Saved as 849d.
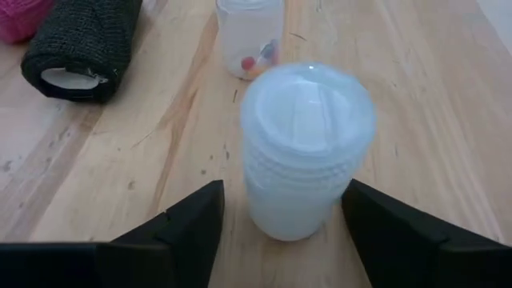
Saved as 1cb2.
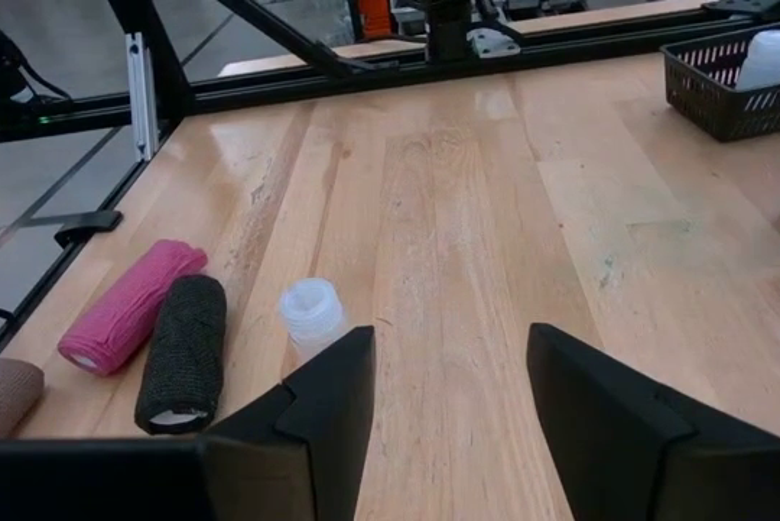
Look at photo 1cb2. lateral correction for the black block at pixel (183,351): left
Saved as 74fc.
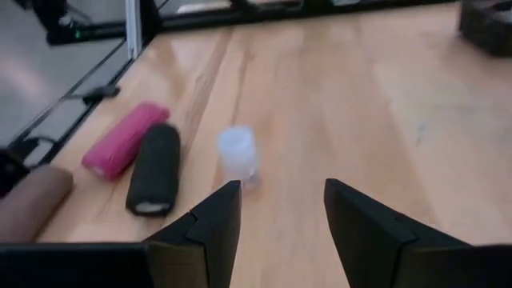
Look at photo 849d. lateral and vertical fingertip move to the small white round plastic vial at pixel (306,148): right by 0.1 centimeters and up by 3.5 centimeters
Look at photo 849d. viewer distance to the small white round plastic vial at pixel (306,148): 5.9 centimeters
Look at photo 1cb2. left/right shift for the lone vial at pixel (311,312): left by 6.0 centimeters
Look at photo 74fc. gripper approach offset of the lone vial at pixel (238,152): 10.6 centimeters
